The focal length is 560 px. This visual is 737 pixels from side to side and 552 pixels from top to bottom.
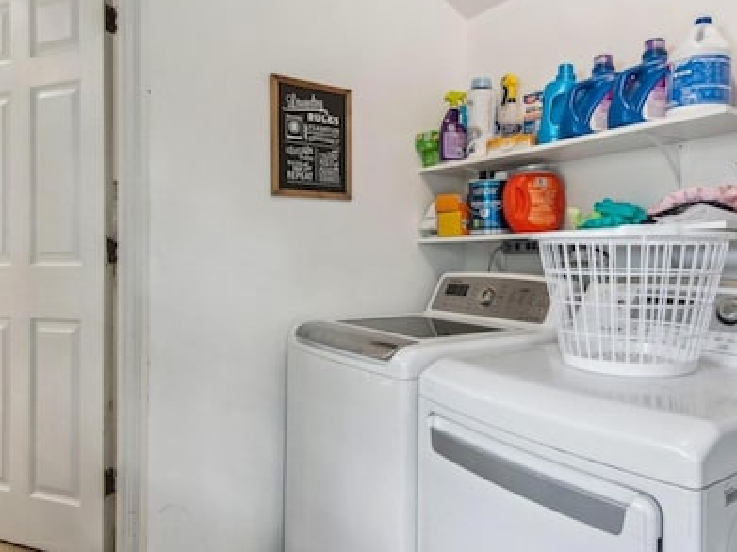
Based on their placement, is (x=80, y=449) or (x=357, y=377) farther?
(x=80, y=449)

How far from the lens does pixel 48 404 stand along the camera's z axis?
2.09 metres

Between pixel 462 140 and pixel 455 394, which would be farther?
pixel 462 140

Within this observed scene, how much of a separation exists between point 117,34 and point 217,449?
1.35 m

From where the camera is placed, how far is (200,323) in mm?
1799

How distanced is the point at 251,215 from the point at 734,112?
142 centimetres

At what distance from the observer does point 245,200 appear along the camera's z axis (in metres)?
1.85

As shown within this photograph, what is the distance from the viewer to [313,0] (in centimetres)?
194

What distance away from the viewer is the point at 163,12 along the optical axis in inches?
66.5

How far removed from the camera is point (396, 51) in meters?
2.13

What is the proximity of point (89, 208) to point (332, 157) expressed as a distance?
31.6 inches

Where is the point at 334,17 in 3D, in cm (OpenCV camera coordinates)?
(-12, -93, 198)

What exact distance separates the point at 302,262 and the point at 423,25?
109cm

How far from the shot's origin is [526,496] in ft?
3.19

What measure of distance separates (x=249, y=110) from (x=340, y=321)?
2.46ft

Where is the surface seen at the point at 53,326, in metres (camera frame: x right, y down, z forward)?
(-1.04, 0.16, 2.05)

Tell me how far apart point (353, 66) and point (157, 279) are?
1.00 metres

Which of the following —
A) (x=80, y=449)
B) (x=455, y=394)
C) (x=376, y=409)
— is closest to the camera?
(x=455, y=394)

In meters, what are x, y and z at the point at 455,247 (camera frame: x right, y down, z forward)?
(0.37, -0.12, 2.32)

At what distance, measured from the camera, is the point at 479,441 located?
1.10 meters

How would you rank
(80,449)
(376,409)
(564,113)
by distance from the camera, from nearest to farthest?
(376,409) → (564,113) → (80,449)

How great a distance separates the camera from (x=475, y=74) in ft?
7.49

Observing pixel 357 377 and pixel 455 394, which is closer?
pixel 455 394
